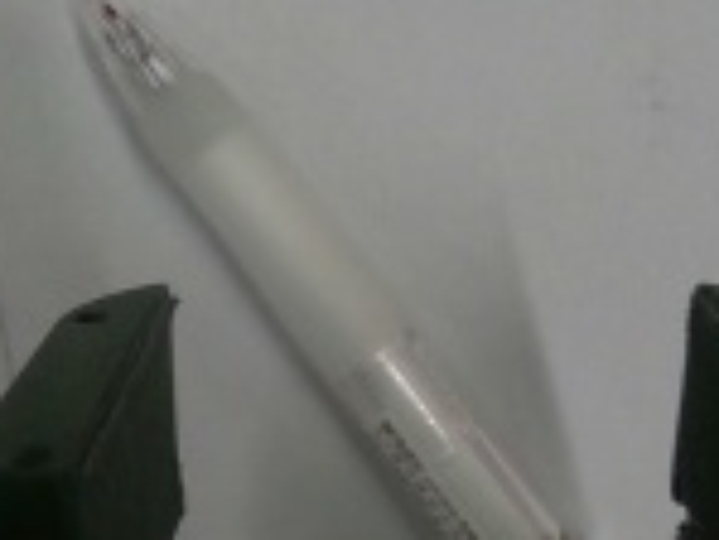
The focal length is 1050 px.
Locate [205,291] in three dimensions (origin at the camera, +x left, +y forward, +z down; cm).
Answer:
(1.9, 12.5, 0.3)

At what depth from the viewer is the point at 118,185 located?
126 millimetres

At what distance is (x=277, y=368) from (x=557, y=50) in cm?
5.5

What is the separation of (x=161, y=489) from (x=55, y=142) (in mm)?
52

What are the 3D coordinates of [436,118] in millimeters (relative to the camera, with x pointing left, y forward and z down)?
(-10, 134, -19)

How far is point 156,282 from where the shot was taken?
125 millimetres

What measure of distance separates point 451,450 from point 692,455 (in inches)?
1.34

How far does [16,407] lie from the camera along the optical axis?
75mm

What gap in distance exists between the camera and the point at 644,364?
5.24 inches

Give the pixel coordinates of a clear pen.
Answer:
[378, 383]

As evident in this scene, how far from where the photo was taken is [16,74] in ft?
0.41

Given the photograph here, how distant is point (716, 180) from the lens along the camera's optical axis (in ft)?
0.46

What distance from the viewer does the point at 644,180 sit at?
137 millimetres

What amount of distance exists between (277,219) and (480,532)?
0.04m

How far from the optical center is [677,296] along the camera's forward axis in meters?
0.14
